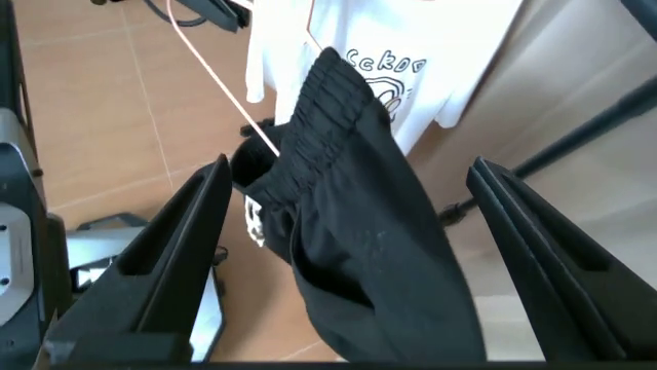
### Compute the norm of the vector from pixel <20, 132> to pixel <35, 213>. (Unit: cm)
around 11 centimeters

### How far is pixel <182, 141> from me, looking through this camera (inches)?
around 55 inches

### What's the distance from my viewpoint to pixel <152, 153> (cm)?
around 136 centimeters

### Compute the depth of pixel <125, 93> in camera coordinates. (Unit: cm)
around 144 centimeters

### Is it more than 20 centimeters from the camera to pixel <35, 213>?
yes

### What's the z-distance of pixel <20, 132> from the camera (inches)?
around 16 inches

